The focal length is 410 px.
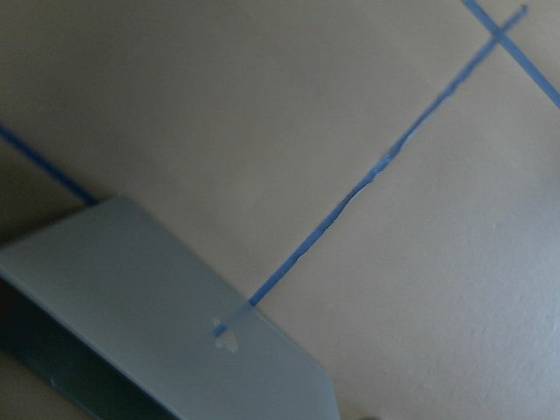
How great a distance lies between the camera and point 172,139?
15.95 inches

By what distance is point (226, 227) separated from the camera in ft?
1.393

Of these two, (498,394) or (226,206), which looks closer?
(226,206)

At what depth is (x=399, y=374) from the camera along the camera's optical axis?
1.541ft

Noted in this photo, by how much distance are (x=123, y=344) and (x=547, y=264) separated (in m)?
0.448

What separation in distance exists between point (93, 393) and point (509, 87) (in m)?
0.543

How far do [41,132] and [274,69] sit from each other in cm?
23.5

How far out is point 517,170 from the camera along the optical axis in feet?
1.417

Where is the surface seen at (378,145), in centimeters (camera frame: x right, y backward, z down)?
(10.1, -41.8, -6.8)

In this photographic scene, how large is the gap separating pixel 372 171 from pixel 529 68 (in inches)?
7.46

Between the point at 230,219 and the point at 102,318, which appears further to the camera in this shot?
the point at 230,219

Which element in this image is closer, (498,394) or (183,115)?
(183,115)

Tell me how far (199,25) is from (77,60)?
121 millimetres

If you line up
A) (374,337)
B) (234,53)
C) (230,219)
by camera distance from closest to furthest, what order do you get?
(234,53)
(230,219)
(374,337)

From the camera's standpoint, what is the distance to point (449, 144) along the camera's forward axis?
1.386 ft

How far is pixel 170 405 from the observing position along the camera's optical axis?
22.1 cm

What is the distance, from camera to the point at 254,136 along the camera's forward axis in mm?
409

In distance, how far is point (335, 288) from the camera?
0.444 metres

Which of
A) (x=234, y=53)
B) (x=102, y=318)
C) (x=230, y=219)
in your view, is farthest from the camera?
(x=230, y=219)

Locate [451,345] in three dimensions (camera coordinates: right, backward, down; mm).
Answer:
(197, -466, 152)

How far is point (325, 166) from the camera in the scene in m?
0.419

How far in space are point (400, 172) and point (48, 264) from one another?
0.329m

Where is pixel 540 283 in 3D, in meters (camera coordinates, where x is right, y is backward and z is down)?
(0.293, -0.457, 0.080)
